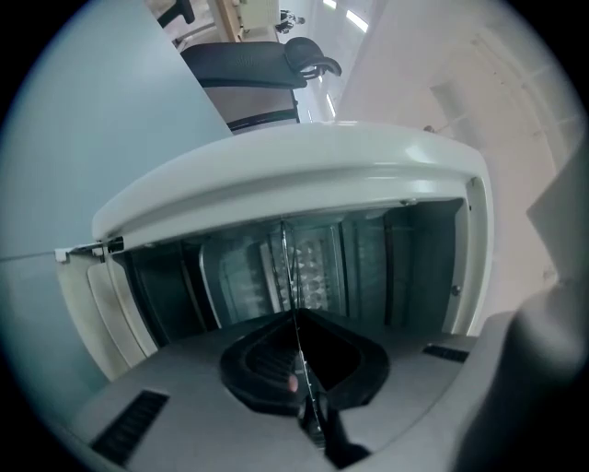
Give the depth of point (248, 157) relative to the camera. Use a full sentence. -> Looking through the camera, point (248, 157) is about 3.4 centimeters away.
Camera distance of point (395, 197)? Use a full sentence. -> The estimated depth of point (395, 197) from the camera is 4.2 centimeters.
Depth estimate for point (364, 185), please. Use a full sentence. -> The range from the camera to point (364, 185) is 4.0 centimeters.
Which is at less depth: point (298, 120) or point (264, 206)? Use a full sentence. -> In the comparison between point (298, 120) and point (264, 206), the closer to the camera is point (264, 206).
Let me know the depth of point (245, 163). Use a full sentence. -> The image puts point (245, 163) at a depth of 3.4 centimeters.
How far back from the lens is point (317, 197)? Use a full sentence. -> Relative to the camera, point (317, 197) sits at a depth of 4.1 centimeters.
